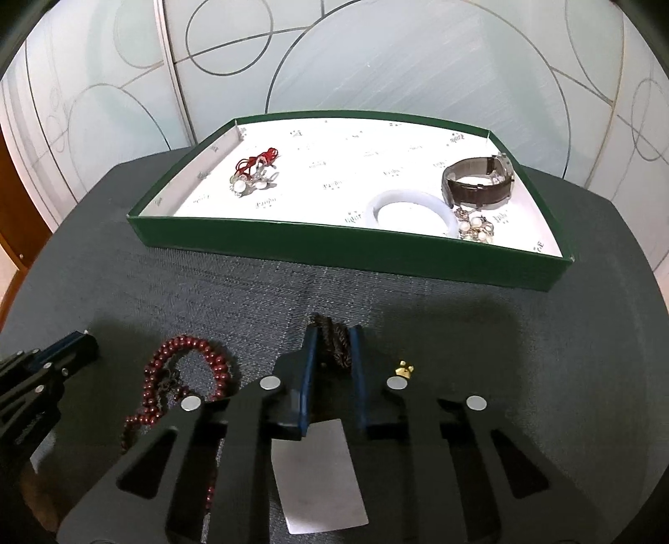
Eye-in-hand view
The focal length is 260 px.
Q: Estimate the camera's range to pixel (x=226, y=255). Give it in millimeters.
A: 171 mm
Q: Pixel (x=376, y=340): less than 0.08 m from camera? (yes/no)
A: No
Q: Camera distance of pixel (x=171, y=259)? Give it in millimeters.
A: 173 mm
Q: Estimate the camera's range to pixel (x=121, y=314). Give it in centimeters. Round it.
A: 14 cm
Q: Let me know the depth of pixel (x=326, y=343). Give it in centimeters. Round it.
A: 12 cm
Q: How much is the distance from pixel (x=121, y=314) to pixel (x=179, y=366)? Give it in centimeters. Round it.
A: 8 cm
